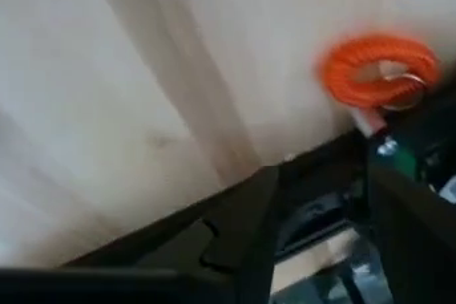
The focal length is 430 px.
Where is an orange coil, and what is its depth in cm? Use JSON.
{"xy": [374, 48], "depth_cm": 17.6}
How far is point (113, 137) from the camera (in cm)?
15.9
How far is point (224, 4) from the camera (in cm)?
13.6
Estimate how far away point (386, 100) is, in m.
0.199
